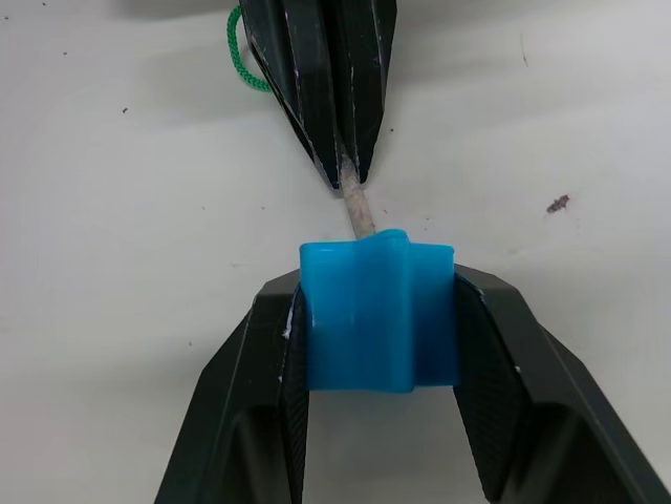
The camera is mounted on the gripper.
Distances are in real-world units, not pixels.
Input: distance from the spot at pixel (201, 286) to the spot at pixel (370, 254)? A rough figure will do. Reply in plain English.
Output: The spot at pixel (370, 254) lies at a distance from the spot at pixel (201, 286) of about 5 cm.
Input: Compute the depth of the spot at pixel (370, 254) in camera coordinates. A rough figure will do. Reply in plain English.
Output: In camera coordinates, the spot at pixel (370, 254) has a depth of 8 cm.
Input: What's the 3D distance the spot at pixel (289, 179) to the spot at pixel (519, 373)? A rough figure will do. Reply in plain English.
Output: Between the spot at pixel (289, 179) and the spot at pixel (519, 373), the distance is 7 cm.
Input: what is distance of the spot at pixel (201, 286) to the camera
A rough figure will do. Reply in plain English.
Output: The distance between the lens and the spot at pixel (201, 286) is 10 cm.
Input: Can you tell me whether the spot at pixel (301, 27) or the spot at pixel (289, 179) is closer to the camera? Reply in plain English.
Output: Of the spot at pixel (289, 179) and the spot at pixel (301, 27), the one nearer the lens is the spot at pixel (301, 27).
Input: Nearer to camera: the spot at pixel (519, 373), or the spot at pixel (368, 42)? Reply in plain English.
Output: The nearer to the camera, of the spot at pixel (519, 373) and the spot at pixel (368, 42), is the spot at pixel (519, 373).
